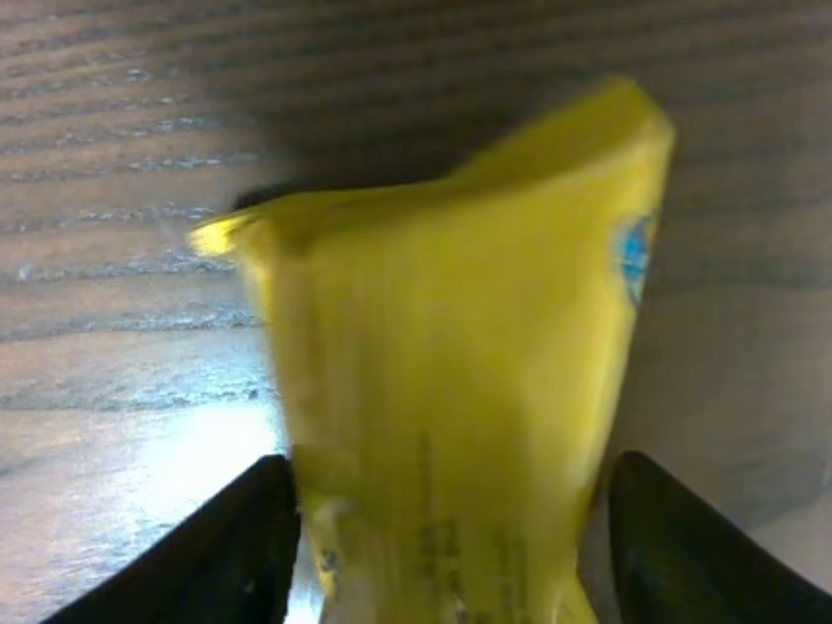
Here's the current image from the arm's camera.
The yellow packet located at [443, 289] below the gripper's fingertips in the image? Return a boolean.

False

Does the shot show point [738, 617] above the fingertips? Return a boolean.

False

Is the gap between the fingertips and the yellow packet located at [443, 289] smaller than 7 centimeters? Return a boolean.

True

